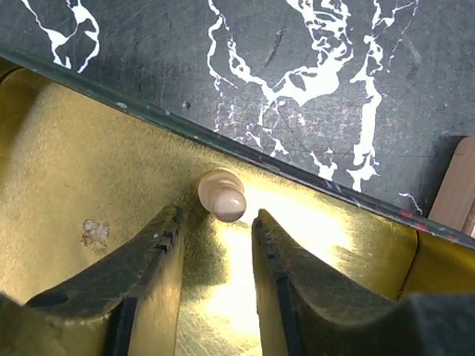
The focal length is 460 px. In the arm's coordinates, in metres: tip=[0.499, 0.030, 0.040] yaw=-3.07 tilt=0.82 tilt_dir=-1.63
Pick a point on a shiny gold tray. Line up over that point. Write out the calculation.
Shiny gold tray: pixel (40, 163)
Spot straight below the gripper: (216, 216)
Offset right in the image ≈ -0.059 m
Offset up in the image ≈ 0.016 m
Image right, in the arm's axes = (cos(yaw), sin(yaw)) = (cos(-3.07), sin(-3.07)) = (-0.997, -0.072)
Image up, in the arm's axes = (-sin(yaw), cos(yaw)) = (0.072, -0.997)
Move = offset right * image right + offset up * image up = -0.059 * (-0.997, -0.072) + 0.016 * (0.072, -0.997) = (0.060, -0.012) m
Goal = tip + move = (0.499, 0.030) + (0.060, -0.012) = (0.559, 0.018) m
Length of the move = sqrt(0.060^2 + (-0.012)^2) = 0.061 m
Lined up already (within 0.02 m)? 0.061 >= 0.02, so no
